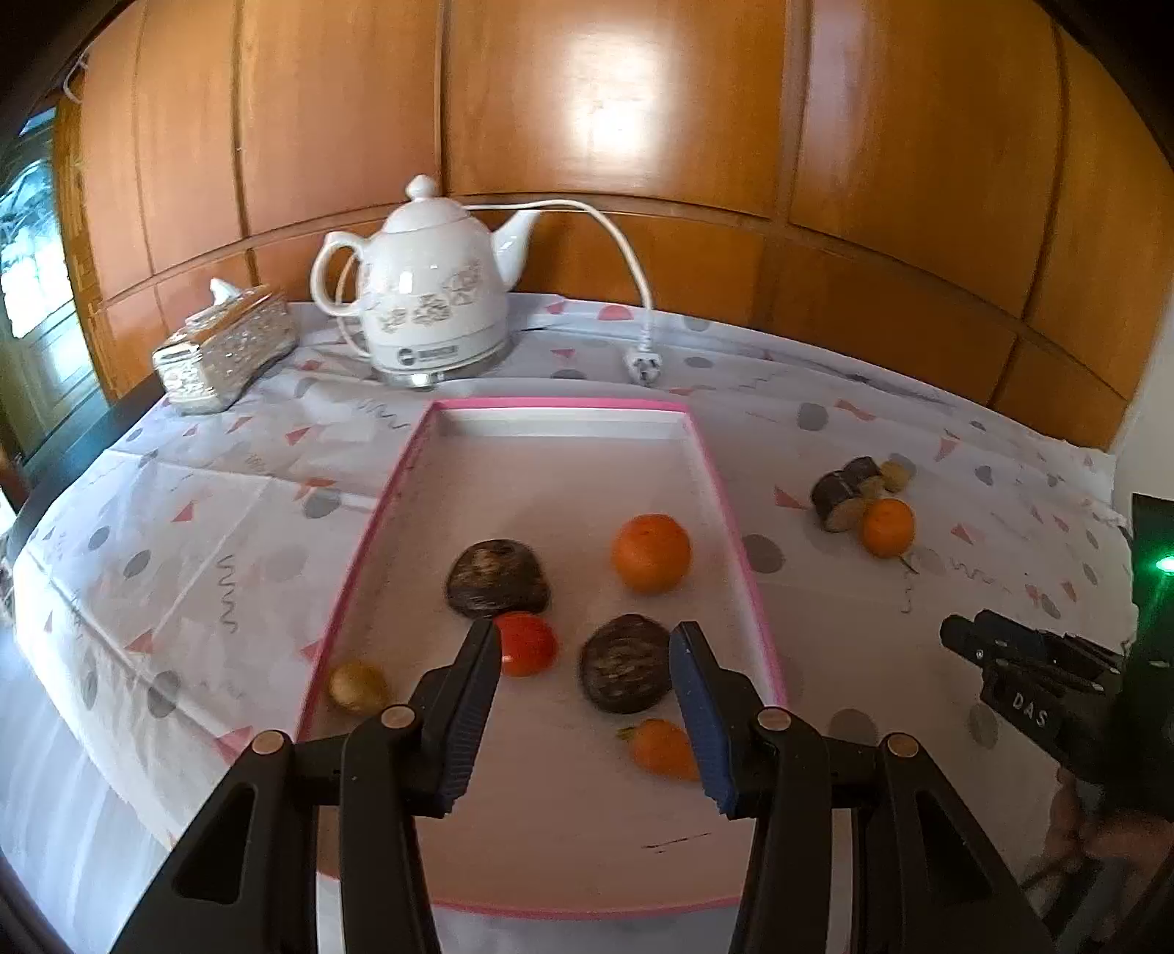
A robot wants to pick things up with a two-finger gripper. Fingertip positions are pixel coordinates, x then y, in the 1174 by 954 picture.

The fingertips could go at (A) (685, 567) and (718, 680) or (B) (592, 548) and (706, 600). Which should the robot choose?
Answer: B

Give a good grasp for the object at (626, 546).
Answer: [[598, 534], [704, 609]]

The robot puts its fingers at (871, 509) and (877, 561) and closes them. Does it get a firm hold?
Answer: Yes

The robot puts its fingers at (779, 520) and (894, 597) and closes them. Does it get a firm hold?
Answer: No

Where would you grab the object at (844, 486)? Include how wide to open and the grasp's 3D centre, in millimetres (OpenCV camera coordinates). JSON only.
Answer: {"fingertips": [[805, 490], [908, 556]], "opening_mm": 90, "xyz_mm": [188, 9, 267]}

